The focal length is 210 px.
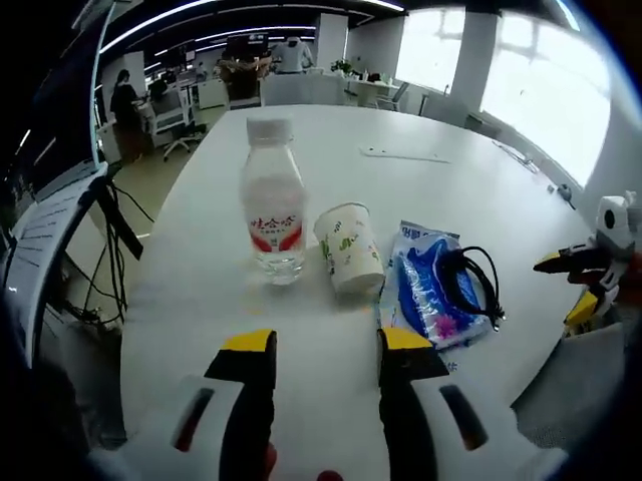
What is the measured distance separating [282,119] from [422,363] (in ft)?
0.476

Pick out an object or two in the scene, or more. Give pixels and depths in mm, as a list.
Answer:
- white table (471, 200): 404 mm

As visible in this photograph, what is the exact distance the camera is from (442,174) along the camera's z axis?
475 millimetres

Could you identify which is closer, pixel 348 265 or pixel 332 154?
pixel 348 265

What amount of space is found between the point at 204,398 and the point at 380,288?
20.2cm

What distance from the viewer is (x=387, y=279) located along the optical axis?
231 mm

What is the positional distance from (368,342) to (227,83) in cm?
254.9

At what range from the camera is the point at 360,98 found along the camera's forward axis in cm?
346.0

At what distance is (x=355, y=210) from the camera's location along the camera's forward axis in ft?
0.725

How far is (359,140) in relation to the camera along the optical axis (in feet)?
1.826

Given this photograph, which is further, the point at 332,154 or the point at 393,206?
the point at 332,154

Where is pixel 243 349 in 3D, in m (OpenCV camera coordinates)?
(-0.039, 0.050, 0.082)

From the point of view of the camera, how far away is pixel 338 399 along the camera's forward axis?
0.498 feet

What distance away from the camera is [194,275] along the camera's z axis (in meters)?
0.225

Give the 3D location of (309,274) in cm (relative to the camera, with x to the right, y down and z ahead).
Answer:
(-2.1, 4.1, 24.5)

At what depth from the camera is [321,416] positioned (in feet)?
0.456

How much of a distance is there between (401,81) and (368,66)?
160.0cm
